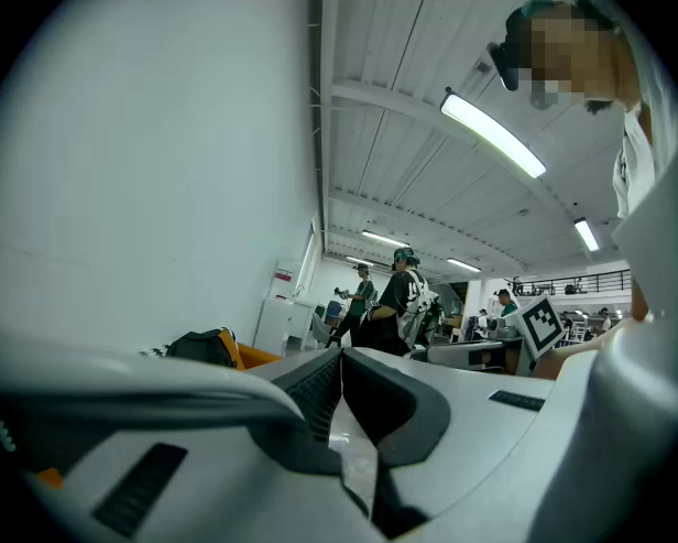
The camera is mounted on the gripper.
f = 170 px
Quick one: depth of the spot at [236, 213], in feet?
2.7 feet
Measure how far the spot at [236, 213] and the spot at [310, 203] are from each other. (in feet)
6.1 feet
Estimate the camera's range to the spot at [310, 203]. (in feet)
8.2 feet
